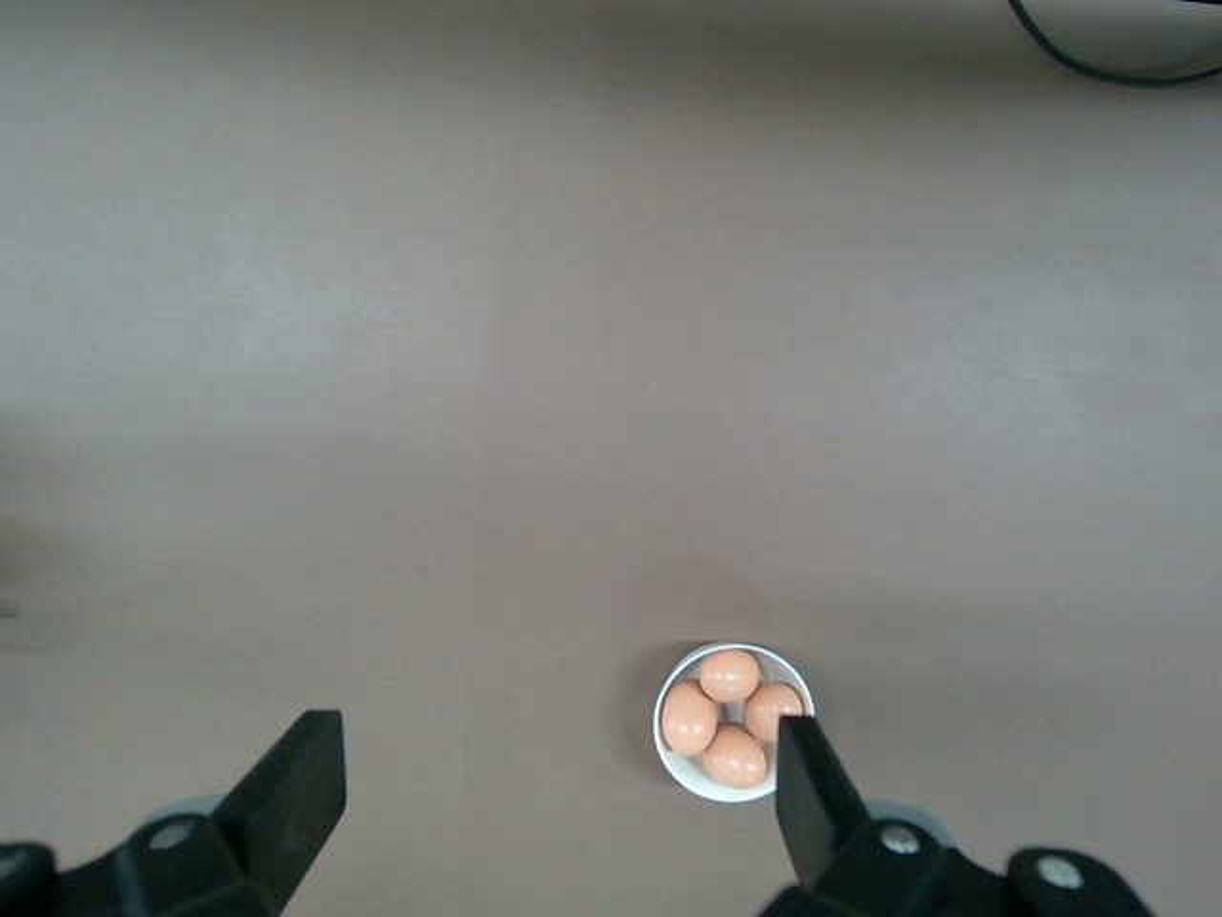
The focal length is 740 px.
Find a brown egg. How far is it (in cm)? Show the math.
Pixel: (736, 763)
Edges: (710, 744), (764, 774)
Size in the image = sqrt((764 - 710)^2 + (774 - 744)^2) = 62 px
Actual size ≈ 4.2 cm
Depth = focal length * actual size / size in the image = 740 * 4.2 / 62 = 50.1 cm
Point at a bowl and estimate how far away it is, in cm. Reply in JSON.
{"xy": [774, 669], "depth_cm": 56.2}
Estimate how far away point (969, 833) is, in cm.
58.7
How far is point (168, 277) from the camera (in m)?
0.552
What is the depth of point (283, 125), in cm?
54.7
